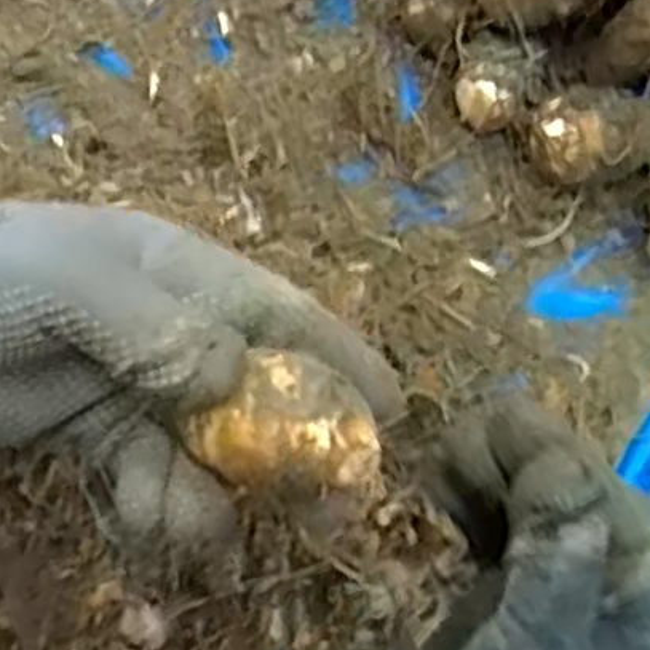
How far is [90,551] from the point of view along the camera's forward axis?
16.64 inches

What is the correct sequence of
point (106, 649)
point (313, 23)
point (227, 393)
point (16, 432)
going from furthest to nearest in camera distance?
point (313, 23)
point (106, 649)
point (16, 432)
point (227, 393)

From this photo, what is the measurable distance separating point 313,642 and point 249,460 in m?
0.183

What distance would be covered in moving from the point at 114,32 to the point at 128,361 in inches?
11.52

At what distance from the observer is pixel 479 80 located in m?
0.506

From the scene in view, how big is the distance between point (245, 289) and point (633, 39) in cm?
27.6

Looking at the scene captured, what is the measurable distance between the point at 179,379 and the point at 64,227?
0.057m

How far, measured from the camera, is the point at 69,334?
28.6 cm

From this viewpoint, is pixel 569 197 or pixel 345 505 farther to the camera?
pixel 569 197

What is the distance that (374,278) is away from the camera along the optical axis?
0.479m

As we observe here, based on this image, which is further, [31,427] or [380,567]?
[380,567]

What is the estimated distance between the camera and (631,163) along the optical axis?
508mm

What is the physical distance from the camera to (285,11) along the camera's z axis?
0.537 metres

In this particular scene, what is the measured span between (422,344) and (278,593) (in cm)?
12.2

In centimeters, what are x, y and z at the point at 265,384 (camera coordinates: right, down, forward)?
(-1.6, 1.6, 28.8)

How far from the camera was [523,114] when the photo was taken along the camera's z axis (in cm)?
50.4

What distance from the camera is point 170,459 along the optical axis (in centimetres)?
31.0

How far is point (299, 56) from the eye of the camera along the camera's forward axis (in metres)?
0.528

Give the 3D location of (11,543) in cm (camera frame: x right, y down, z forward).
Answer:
(-12.0, 8.4, 41.9)

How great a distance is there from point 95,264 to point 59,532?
6.45 inches

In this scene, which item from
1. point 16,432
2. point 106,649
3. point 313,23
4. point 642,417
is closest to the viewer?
point 16,432

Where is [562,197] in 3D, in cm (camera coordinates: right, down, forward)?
(11.1, -6.0, 50.7)

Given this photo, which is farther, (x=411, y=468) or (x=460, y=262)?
(x=460, y=262)
